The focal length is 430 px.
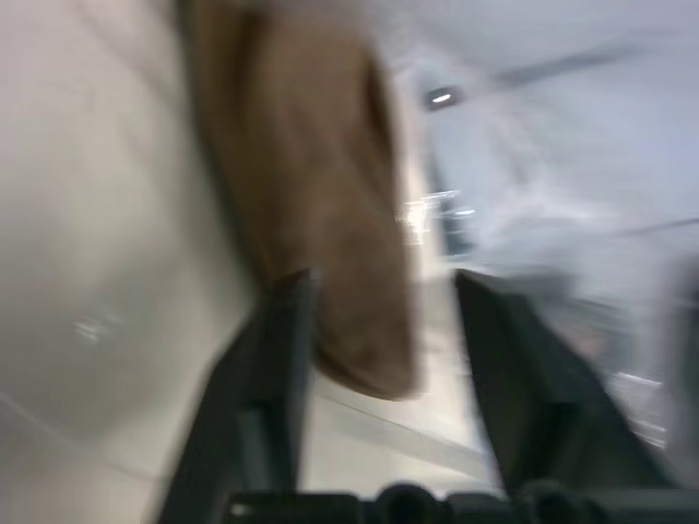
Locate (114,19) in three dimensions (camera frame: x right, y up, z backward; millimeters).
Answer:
(-82, 87, -149)

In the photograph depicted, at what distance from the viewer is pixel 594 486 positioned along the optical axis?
7.1 centimetres

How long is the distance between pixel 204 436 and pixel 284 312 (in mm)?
27

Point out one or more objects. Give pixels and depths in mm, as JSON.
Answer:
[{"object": "cap", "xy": [311, 219], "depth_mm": 170}]

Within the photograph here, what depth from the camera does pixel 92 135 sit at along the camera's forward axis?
0.132 meters

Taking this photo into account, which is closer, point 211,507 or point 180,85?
point 211,507

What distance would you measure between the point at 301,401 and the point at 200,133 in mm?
129

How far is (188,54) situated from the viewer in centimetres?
17.1

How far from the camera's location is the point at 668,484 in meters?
0.064

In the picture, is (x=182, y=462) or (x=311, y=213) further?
(x=311, y=213)

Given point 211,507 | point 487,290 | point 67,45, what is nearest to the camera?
point 211,507

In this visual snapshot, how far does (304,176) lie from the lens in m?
0.169

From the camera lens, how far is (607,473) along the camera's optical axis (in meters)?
0.069

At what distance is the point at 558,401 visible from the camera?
0.237 ft

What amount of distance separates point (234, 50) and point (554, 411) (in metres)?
0.165

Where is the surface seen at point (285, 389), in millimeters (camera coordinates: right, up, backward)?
(-11, -22, -76)

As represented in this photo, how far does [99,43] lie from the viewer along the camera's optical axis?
0.467 feet

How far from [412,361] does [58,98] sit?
0.170 m
